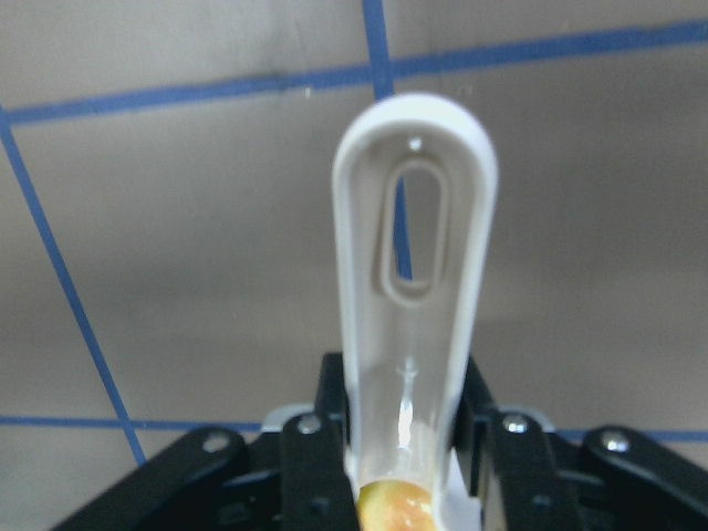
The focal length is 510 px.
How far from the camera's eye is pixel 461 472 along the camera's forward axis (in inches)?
5.19

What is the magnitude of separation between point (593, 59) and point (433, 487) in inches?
8.53

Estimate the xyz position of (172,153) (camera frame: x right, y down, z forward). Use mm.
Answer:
(-113, -67, 311)

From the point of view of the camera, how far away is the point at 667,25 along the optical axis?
0.799 ft

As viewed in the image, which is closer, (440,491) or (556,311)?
(440,491)

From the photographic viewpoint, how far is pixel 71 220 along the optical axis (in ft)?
1.132

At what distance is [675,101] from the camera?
252 mm

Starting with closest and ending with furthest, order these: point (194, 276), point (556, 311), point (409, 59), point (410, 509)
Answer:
1. point (410, 509)
2. point (409, 59)
3. point (556, 311)
4. point (194, 276)

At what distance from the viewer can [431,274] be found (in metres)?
0.319

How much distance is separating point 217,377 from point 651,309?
11.48 inches

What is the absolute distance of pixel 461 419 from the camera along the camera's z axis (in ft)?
0.431

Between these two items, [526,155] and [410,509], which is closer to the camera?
[410,509]

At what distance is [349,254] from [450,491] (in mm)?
83

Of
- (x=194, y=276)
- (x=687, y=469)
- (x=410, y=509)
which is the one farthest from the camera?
(x=194, y=276)

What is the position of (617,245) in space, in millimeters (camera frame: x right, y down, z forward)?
(145, -11, 285)

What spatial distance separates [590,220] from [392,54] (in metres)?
0.140

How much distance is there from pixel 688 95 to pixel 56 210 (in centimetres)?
38.0

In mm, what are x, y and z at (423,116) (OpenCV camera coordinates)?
(14, -33, 113)

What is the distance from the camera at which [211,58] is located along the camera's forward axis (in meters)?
0.285

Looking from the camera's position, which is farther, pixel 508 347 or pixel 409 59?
pixel 508 347

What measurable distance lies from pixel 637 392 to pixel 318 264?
0.723 feet

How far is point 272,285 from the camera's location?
0.335 m

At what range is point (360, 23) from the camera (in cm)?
26.4
